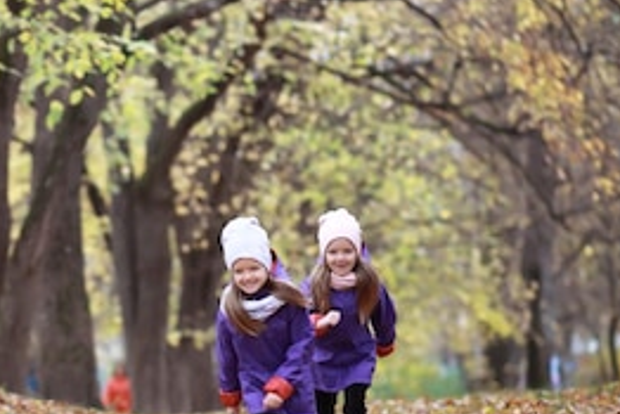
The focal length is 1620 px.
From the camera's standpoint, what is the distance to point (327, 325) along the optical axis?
1064cm

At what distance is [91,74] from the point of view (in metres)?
20.4

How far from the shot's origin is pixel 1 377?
2060 cm

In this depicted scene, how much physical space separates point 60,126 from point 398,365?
72.2ft

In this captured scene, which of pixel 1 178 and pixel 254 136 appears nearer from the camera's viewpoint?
pixel 1 178

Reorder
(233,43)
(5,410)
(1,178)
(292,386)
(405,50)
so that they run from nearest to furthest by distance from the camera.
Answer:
(292,386)
(5,410)
(1,178)
(233,43)
(405,50)

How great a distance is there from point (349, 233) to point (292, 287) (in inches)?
42.8

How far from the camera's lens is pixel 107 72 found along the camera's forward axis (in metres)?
17.7

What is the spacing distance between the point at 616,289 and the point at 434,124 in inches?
220

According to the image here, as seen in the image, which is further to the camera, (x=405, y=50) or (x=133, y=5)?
(x=405, y=50)

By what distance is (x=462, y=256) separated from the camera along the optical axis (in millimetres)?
33363

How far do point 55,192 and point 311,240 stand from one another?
36.7ft

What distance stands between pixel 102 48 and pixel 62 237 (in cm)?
699

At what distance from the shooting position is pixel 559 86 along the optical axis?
21599 millimetres

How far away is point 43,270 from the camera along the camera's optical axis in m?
23.4

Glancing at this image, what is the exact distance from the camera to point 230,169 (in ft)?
91.0

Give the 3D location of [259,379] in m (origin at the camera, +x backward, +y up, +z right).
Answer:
(-9.84, -1.05, -0.31)

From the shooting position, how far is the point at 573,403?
14.6 metres

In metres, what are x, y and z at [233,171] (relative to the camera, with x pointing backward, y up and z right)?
(-28.03, 0.61, -1.32)

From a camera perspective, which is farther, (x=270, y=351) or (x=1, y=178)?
(x=1, y=178)

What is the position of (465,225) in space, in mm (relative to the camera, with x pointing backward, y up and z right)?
(-33905, -399, 3176)

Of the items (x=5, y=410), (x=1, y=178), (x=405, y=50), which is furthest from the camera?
(x=405, y=50)

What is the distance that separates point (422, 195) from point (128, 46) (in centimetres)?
1575
